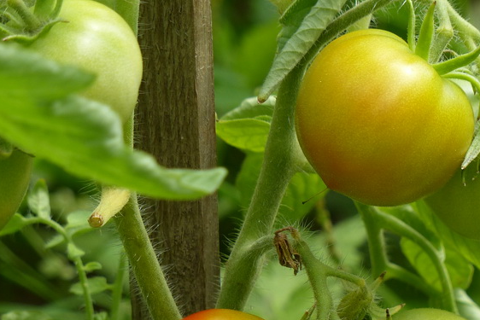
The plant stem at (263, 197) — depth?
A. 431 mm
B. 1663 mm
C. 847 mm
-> A
